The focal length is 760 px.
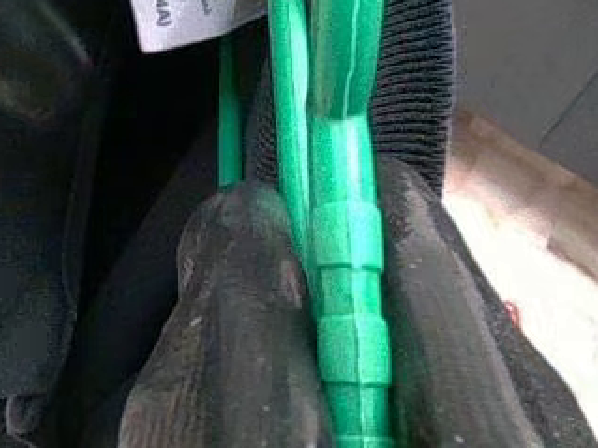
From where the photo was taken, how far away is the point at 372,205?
0.240ft

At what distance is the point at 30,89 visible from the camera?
13.1 centimetres

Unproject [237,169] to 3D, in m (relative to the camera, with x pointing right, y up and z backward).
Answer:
(-0.012, 0.010, -0.142)

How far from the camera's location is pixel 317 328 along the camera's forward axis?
6.6cm

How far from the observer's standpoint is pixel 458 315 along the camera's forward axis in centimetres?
6.6

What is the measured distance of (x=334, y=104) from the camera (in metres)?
0.076

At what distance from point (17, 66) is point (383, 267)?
8.4 cm

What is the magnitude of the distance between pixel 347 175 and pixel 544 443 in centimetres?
2.9

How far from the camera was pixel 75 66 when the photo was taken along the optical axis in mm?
134

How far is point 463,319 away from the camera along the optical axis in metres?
0.066

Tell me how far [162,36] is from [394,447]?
0.097 meters

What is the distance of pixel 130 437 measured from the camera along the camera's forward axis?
0.194 ft

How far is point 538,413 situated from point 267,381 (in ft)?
0.070

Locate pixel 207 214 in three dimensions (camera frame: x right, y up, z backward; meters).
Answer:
(-0.010, 0.001, -0.080)

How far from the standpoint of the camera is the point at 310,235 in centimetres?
7.1

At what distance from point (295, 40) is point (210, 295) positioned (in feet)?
0.127

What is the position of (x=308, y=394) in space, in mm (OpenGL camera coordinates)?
(1, -13, -59)

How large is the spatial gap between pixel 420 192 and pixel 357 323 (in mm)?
25
